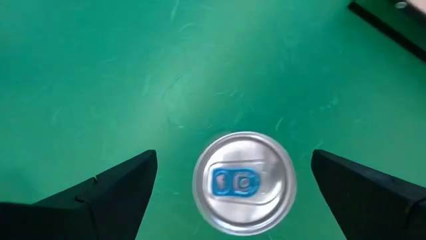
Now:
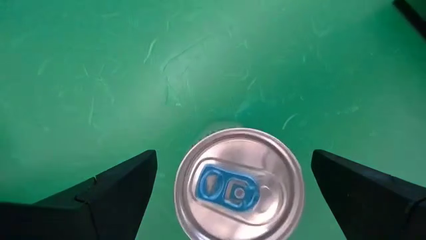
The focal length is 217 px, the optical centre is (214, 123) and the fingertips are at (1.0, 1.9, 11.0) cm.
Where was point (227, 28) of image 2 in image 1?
[210, 53]
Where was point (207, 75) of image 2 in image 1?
[200, 96]
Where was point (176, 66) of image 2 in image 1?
[172, 93]
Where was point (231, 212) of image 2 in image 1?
[243, 199]
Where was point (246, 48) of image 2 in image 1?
[230, 67]
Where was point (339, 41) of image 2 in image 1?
[309, 46]
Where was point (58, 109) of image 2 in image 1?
[73, 148]
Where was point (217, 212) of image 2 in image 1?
[232, 202]
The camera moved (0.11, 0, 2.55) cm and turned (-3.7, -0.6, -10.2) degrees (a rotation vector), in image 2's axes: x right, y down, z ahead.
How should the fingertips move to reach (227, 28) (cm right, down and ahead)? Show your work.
Same point in image 1: (210, 53)
Lens distortion: small
With the camera's turn undone = (210, 53) rotated by (3.7, 0.6, 10.2) degrees = (226, 38)
Parallax in y = 38 - 28 = 10 px
Pixels from centre = 38 - 123 = -85 px
Depth = (focal length * move down - pixels from centre * move ahead) / parallax = (217 * 0 - (-85) * 2.55) / 10 = (0 - (-216.75)) / 10 = 216.75 / 10 = 21.7 cm
Right of the camera = (x - centre x) * depth / focal length = (227 - 214) * 21.7 / 217 = 1.3 cm
Down from the camera = (y - centre y) * depth / focal length = (28 - 123) * 21.7 / 217 = -9.5 cm
Offset = (right, down, depth) - fingertips = (1.3, -9.5, 21.7) - (1.0, 1.9, 11.0) = (0.3, -11.4, 10.7) cm
Between the fingers? no
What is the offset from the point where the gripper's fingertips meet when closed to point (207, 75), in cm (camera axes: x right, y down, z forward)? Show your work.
Same point in image 1: (200, 96)
Lens distortion: small
With the camera's turn undone = (200, 96) rotated by (3.7, 0.6, 10.2) degrees = (208, 80)
Parallax in y = 80 - 75 = 5 px, too small to triangulate
Depth by eye ≈ 21.6 cm
Right of the camera = (x - centre x) * depth / focal length = (207 - 214) * 21.6 / 217 = -0.7 cm
Down from the camera = (y - centre y) * depth / focal length = (75 - 123) * 21.6 / 217 = -4.8 cm
Offset = (right, down, depth) - fingertips = (-0.7, -4.8, 21.6) - (1.0, 1.9, 11.0) = (-1.7, -6.7, 10.6) cm
Between the fingers? no
